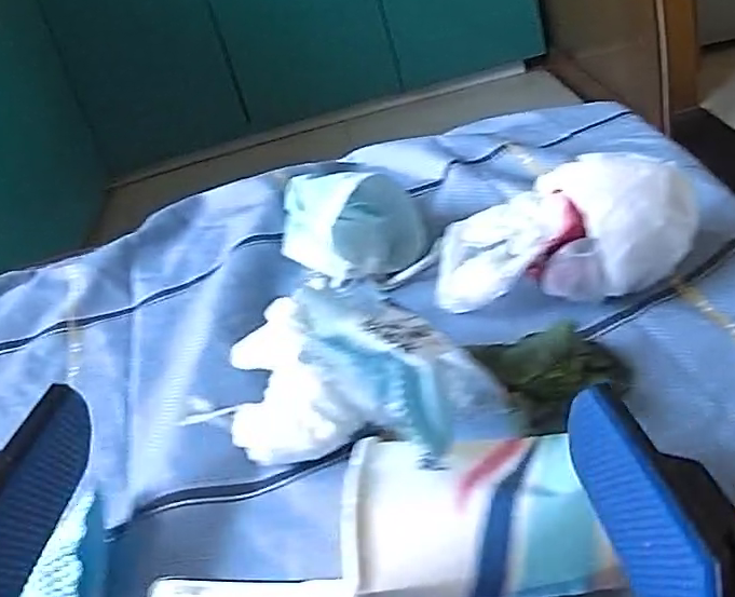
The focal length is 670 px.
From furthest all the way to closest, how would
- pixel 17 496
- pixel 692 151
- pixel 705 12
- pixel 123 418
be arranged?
pixel 705 12 → pixel 692 151 → pixel 123 418 → pixel 17 496

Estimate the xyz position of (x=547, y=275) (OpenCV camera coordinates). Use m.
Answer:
(0.078, -0.009, 0.282)

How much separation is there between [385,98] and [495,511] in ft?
5.517

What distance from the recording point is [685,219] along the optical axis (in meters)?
0.266

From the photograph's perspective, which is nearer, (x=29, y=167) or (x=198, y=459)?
(x=198, y=459)

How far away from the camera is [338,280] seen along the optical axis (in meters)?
0.345

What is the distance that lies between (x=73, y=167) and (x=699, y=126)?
148.8 centimetres

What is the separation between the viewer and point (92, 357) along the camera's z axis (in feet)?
1.188

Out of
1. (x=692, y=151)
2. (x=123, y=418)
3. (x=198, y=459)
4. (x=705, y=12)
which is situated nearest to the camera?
(x=198, y=459)

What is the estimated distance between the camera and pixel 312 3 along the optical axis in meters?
1.554

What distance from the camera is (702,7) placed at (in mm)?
1494

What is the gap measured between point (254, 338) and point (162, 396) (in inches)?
2.62

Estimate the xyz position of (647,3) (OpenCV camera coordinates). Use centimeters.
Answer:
(54.0, -53.8, 108.7)

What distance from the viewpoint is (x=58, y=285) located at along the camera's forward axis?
409 mm

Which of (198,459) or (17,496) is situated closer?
(17,496)

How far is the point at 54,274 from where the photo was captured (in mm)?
418

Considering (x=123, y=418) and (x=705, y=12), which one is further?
(x=705, y=12)

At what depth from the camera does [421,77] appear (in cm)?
171.9

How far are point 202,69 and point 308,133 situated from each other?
1.093 feet

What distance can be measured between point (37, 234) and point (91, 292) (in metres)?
1.001

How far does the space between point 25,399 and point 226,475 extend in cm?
15.4

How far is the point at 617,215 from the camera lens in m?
0.258

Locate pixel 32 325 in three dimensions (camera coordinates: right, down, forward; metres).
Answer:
(-0.214, 0.022, 0.389)
